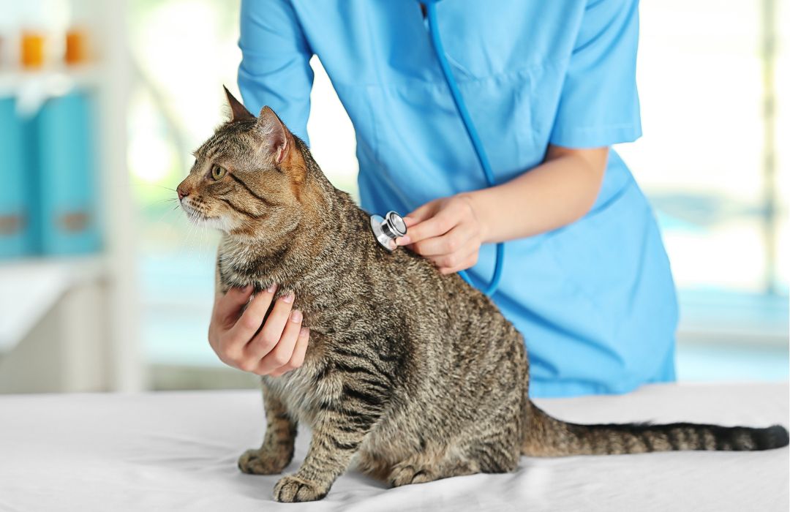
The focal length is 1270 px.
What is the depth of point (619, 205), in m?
1.552
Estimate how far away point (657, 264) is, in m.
1.587
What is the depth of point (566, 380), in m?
1.559
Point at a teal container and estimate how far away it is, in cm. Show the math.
Location: (66, 175)
Opposite edges: (66, 96), (67, 253)
Size in pixels = sqrt((67 - 66)^2 + (253 - 96)^2) = 157 px
True size: about 31.0 cm
Distance = focal length * true size / size in pixels = 1270 * 31.0 / 157 = 250.8 cm
